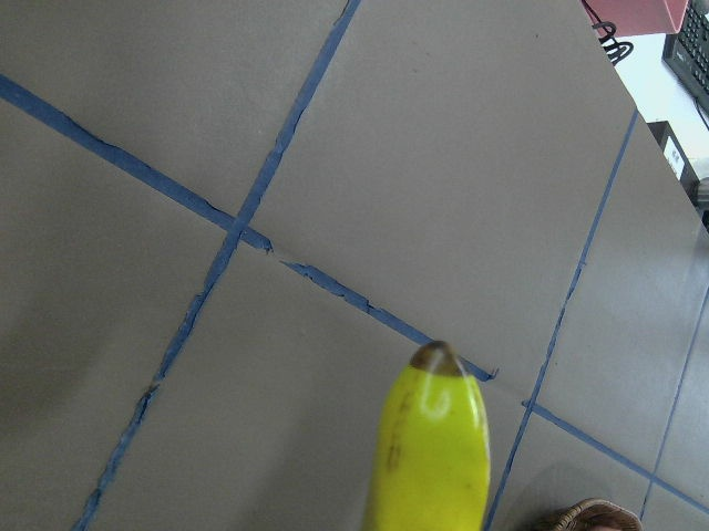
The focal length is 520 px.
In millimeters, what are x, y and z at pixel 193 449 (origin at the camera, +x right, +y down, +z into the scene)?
(-102, 115, 326)

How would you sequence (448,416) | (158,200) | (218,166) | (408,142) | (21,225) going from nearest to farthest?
(448,416) < (21,225) < (158,200) < (218,166) < (408,142)

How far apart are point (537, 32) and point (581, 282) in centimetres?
28.0

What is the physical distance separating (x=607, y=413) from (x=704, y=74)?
739 mm

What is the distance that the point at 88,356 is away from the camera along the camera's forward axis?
28.3cm

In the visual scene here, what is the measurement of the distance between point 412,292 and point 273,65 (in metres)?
0.208

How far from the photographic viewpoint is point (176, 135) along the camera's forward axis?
0.301m

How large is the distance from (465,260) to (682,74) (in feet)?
2.536

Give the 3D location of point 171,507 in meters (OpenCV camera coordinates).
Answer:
(-0.115, 0.149, 0.321)

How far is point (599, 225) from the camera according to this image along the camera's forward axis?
61.6 cm

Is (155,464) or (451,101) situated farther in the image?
(451,101)

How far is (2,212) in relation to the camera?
253 millimetres

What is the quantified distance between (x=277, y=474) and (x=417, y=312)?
169 millimetres

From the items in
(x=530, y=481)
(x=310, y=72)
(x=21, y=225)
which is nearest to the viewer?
(x=21, y=225)

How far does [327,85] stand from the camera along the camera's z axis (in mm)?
362

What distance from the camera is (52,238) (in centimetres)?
26.7

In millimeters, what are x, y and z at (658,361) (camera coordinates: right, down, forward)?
(452, 138, 765)

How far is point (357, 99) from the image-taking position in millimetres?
378

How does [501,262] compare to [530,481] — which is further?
[530,481]

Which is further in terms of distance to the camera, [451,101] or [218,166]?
[451,101]

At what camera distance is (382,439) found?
0.386 feet

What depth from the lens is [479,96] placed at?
0.460m

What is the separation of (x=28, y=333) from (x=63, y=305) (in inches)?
0.83
